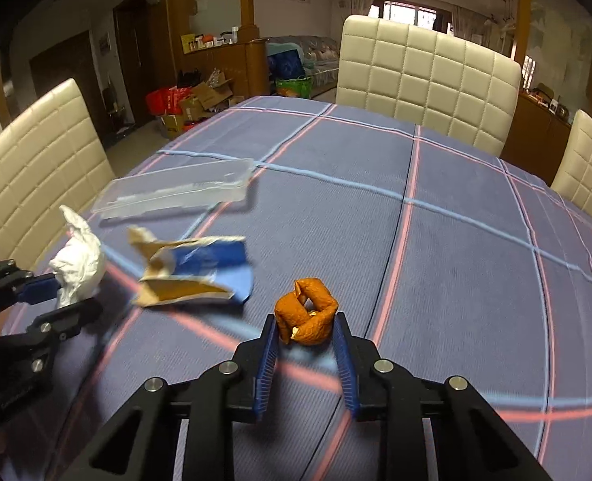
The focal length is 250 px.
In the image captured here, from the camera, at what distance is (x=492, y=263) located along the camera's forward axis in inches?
6.33

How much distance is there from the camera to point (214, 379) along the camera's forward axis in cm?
6.6

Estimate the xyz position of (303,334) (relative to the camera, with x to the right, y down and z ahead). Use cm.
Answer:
(0.3, 4.1, 10.4)

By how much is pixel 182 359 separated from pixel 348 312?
103 mm

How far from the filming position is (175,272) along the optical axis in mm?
155

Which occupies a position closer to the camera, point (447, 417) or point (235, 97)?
point (447, 417)

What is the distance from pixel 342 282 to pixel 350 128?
0.827 feet

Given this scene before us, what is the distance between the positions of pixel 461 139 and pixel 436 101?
0.096m

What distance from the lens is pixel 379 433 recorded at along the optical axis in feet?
0.301

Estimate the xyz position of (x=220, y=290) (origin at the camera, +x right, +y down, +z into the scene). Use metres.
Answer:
(-0.041, 0.026, 0.129)

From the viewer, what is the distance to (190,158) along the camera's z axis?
0.276 meters

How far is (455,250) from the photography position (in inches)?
6.74

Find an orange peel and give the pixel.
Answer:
(305, 310)

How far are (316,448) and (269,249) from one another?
0.429 ft

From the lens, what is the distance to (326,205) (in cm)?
20.6

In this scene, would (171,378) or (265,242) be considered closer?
(171,378)

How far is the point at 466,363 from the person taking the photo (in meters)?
0.111

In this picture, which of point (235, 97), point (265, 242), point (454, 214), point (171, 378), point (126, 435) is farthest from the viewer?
point (235, 97)
